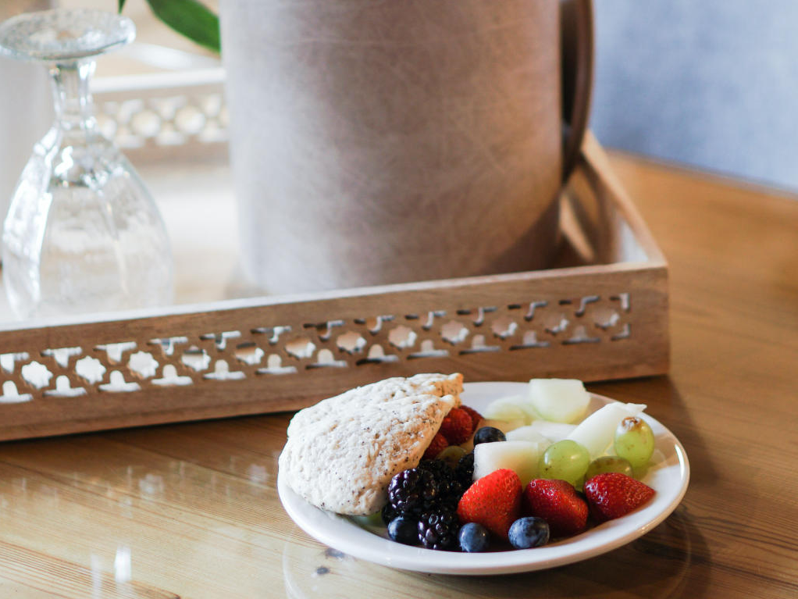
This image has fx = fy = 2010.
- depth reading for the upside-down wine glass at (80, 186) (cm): 105.5
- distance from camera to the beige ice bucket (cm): 104.7
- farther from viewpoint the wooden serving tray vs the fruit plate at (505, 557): wooden serving tray
